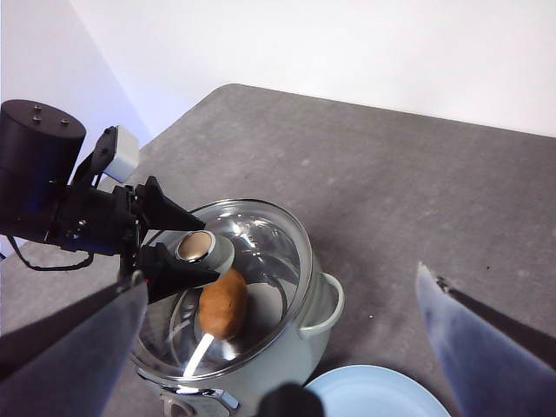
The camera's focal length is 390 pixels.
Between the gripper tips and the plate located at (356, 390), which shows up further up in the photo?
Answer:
In the photo, the gripper tips appear further up.
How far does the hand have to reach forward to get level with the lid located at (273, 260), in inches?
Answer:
Around 14.3 inches forward.
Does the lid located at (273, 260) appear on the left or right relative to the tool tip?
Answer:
Easy: left.
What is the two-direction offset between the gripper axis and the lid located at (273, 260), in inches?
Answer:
You'd move 0.6 inches to the left and 7.6 inches down.
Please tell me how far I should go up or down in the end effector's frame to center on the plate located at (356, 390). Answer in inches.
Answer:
It's 11.3 inches down.
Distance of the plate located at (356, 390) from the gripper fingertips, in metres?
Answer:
Looks like 0.376 metres.
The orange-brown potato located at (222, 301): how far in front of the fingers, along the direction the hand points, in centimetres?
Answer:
28.0 centimetres.
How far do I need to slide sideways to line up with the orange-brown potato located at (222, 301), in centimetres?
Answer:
About 7.3 centimetres to the left.
